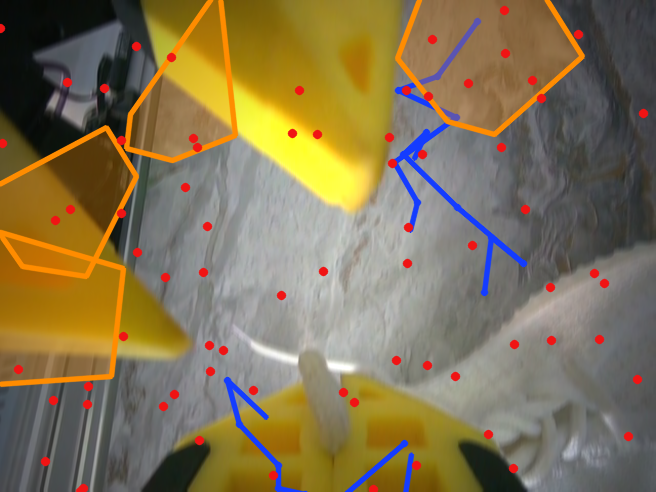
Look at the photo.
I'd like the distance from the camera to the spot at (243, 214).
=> About 27.8 cm.
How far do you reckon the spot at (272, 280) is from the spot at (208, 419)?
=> About 8.7 cm.
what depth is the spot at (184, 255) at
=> About 28.6 cm.
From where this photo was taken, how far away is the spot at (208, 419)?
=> About 22.7 cm.
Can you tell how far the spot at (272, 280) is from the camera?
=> About 24.7 cm.
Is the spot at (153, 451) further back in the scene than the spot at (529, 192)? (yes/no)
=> Yes.
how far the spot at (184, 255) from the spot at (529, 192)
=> About 22.5 cm.
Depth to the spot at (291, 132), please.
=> About 5.6 cm.
